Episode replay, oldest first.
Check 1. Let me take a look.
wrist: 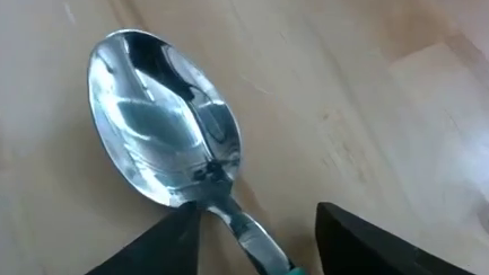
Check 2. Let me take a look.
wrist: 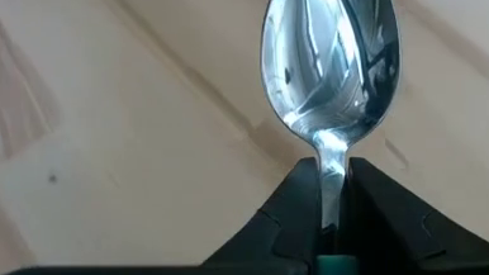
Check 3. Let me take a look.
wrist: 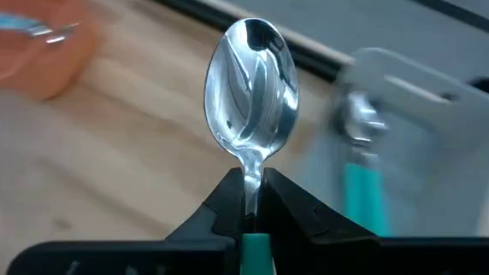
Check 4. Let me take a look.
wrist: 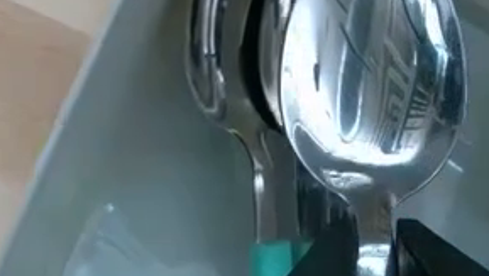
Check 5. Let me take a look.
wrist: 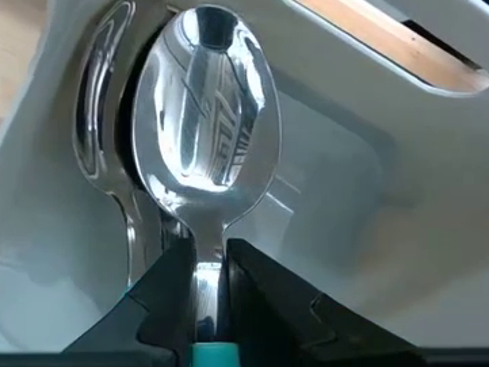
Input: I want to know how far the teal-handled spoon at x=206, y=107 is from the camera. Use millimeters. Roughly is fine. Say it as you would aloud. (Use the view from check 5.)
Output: one hundred eleven millimetres
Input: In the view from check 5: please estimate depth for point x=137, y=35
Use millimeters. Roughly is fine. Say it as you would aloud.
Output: one hundred eight millimetres
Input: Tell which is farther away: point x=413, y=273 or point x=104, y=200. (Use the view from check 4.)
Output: point x=104, y=200
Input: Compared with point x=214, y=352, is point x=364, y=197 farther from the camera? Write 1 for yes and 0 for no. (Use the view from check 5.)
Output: 1
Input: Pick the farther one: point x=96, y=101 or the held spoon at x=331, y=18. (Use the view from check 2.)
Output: point x=96, y=101
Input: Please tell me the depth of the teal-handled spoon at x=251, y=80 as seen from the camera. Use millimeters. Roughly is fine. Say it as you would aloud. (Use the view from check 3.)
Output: one hundred fourteen millimetres
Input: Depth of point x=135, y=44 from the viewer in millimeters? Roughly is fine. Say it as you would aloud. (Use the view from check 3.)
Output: three hundred thirty-one millimetres
